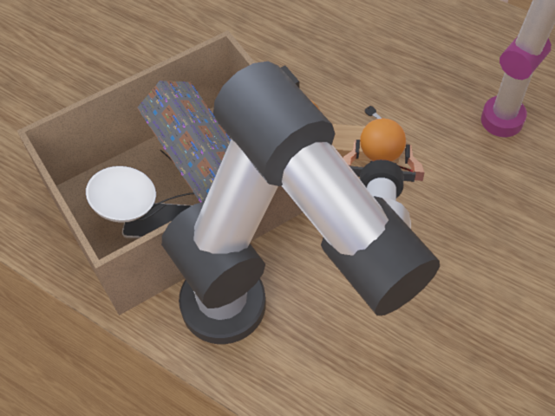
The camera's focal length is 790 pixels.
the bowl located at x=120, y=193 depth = 1.33 meters
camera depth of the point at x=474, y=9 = 1.63 meters
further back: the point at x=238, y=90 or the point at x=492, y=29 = the point at x=492, y=29
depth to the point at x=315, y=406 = 1.20 meters
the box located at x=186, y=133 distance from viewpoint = 1.22 meters
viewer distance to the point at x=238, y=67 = 1.40 meters
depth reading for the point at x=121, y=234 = 1.37 meters
